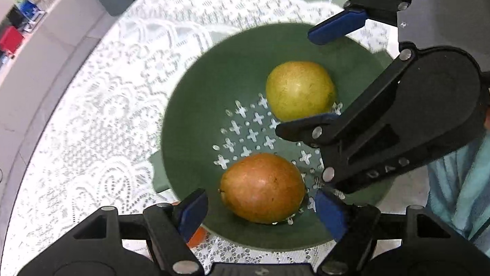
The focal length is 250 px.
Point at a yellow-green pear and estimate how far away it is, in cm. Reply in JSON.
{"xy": [299, 89], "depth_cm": 21.0}
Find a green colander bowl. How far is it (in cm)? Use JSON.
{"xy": [206, 96], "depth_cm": 22.7}
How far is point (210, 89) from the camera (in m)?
0.228
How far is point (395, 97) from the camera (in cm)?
10.5
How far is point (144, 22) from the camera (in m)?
0.391
